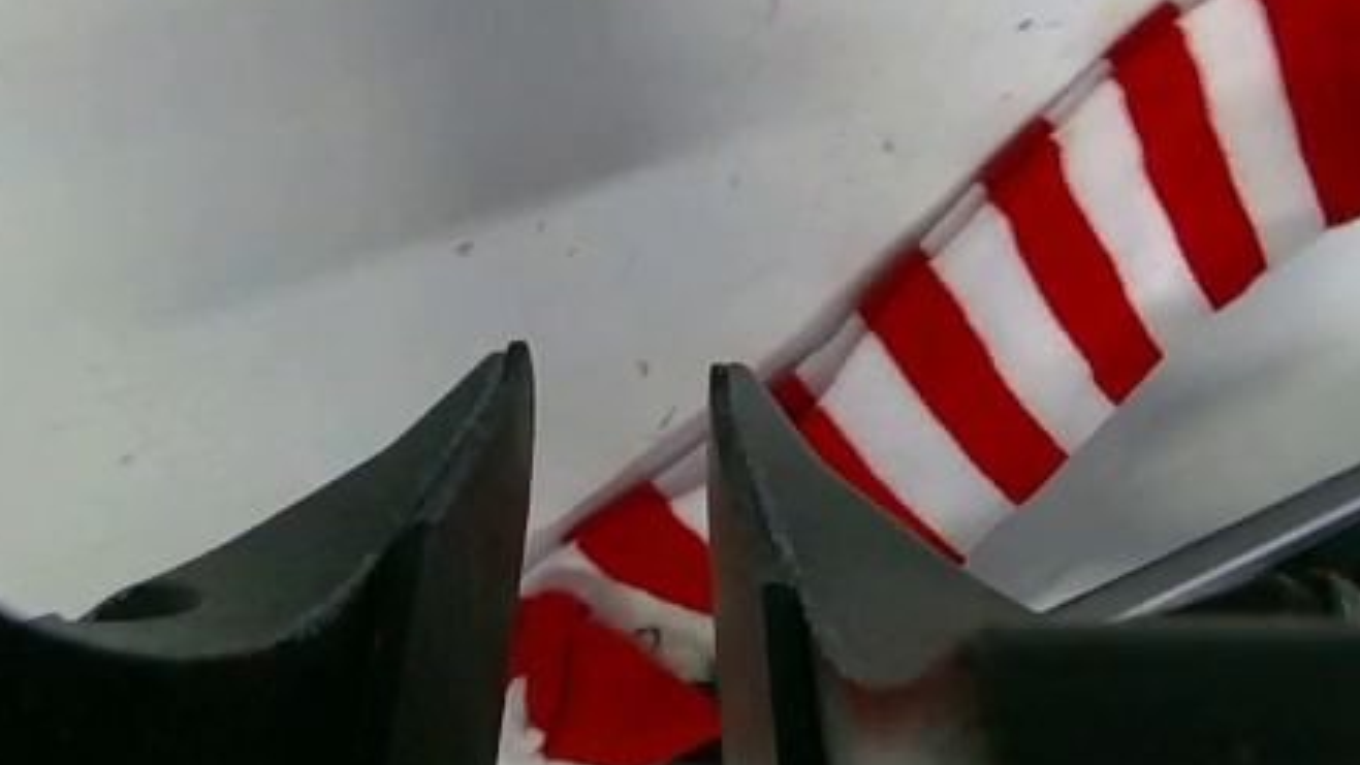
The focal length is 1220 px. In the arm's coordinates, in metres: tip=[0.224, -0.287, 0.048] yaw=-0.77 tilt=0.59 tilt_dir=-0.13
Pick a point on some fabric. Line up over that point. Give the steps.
Fabric: at (1274, 100)
Spot straight below the gripper: (502, 233)
Offset right in the picture ~ 0.156 m
Offset up in the picture ~ -0.006 m, after correcting for the viewing angle (in raw pixels, the point is above the landing spot)
Picture right, in the arm's axes = (cos(yaw), sin(yaw)) = (cos(-0.77), sin(-0.77)) = (0.718, -0.696)
Picture up, in the arm's axes = (-sin(yaw), cos(yaw)) = (0.696, 0.718)
Move = offset right * picture right + offset up * picture up = 0.156 * (0.718, -0.696) + (-0.006) * (0.696, 0.718) = (0.108, -0.113) m
Target = tip + move = (0.224, -0.287) + (0.108, -0.113) = (0.332, -0.400) m
Length of the move = sqrt(0.108**2 + (-0.113)**2) = 0.156 m
Already lined up (within 0.02 m)? 0.156 >= 0.02, so no
